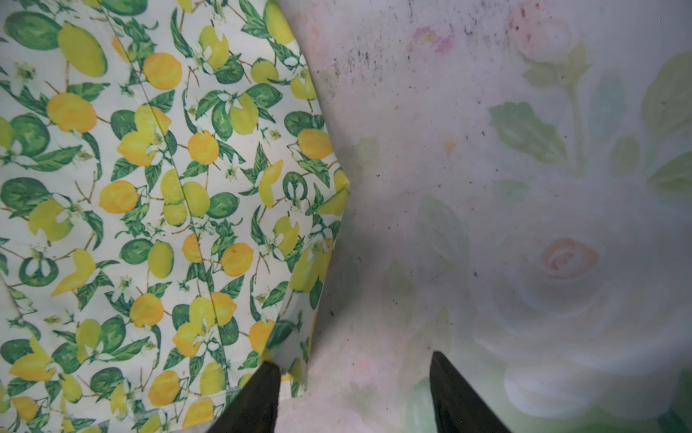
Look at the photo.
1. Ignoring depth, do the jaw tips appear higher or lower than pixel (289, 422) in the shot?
higher
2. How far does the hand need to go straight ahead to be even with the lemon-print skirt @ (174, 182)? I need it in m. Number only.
0.100
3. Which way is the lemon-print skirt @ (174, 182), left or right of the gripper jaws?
left
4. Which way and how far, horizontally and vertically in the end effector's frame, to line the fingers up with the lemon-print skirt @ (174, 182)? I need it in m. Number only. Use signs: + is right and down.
-0.123, -0.035
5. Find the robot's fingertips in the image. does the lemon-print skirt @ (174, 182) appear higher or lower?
higher
